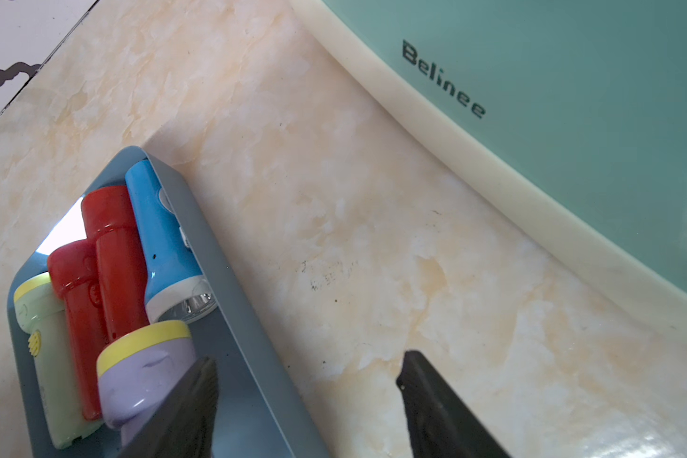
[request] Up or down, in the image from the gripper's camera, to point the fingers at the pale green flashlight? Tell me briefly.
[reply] Down in the wrist-cam view.
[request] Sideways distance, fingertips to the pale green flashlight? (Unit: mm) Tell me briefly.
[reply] About 199mm to the left, I think.
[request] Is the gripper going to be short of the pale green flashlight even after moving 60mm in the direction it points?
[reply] yes
